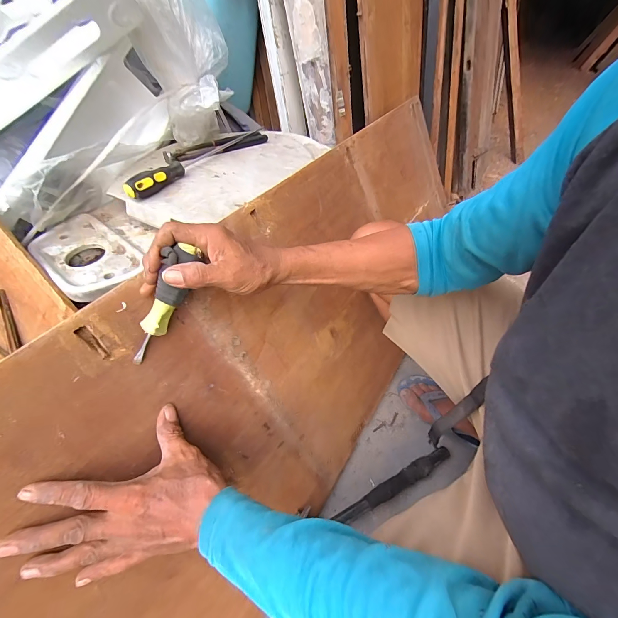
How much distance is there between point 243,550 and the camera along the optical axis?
26.1 cm

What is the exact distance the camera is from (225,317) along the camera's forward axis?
415 millimetres

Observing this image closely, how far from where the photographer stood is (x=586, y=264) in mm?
203

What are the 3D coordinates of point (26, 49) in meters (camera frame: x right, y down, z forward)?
(-0.376, -0.345, 0.409)

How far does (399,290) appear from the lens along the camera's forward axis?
0.408m

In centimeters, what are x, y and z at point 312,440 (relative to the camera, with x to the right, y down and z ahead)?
(0.6, 22.4, 52.3)

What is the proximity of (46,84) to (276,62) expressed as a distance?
529 mm

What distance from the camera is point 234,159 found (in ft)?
1.959

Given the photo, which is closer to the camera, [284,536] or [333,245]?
[284,536]

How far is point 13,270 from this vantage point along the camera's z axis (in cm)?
42.2

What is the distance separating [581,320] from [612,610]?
6.24 inches

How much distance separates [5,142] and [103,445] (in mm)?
528

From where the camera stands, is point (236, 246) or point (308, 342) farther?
point (308, 342)

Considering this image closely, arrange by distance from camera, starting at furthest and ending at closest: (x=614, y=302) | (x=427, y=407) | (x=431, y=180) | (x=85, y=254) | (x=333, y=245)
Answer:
(x=431, y=180) → (x=427, y=407) → (x=85, y=254) → (x=333, y=245) → (x=614, y=302)

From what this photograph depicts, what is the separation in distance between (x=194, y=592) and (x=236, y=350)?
29.6 centimetres

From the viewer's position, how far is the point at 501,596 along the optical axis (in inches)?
8.46

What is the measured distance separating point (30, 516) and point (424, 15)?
4.604 ft

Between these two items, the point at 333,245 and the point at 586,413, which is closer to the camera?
the point at 586,413

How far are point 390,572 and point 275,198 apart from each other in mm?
457

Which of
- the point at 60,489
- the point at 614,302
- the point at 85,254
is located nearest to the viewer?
the point at 614,302

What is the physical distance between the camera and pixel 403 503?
0.556 metres

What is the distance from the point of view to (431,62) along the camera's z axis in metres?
1.038

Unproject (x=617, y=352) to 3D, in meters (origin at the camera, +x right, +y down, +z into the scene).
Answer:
(0.172, 0.024, 0.172)
